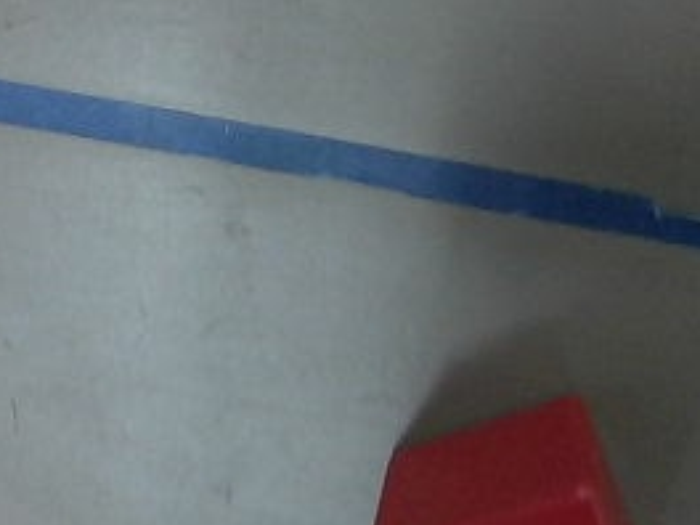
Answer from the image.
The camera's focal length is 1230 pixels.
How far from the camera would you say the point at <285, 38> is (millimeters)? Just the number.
269

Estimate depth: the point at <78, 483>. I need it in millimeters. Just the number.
306

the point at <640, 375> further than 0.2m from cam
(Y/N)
Y

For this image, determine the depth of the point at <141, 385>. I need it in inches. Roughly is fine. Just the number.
12

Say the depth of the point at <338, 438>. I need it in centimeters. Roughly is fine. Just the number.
29

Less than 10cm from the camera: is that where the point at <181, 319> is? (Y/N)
N

